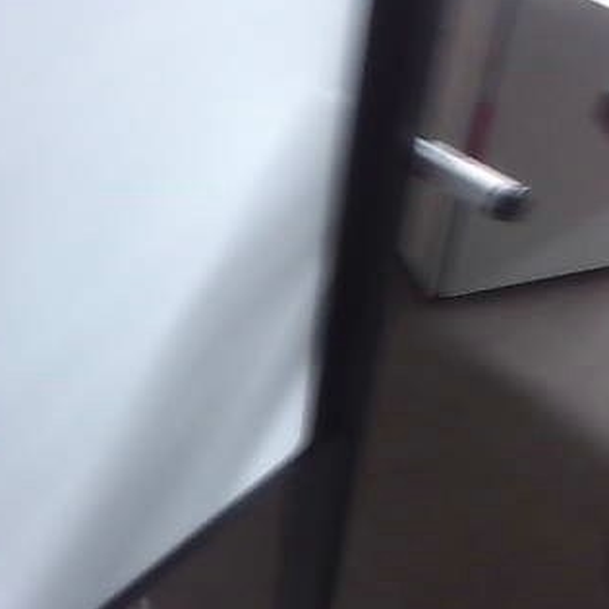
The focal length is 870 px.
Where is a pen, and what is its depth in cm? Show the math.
Position in the image: (470, 176)
Opposite edges: (413, 153), (527, 211)
Size in the image = sqrt((527 - 413)**2 + (211 - 153)**2) = 128 px
Physical size ~ 5.4 cm
Depth = focal length * physical size / size in the image = 870 * 5.4 / 128 = 36.7 cm
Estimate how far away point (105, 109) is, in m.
0.255
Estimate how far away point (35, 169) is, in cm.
24.7
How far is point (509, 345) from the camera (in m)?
1.531
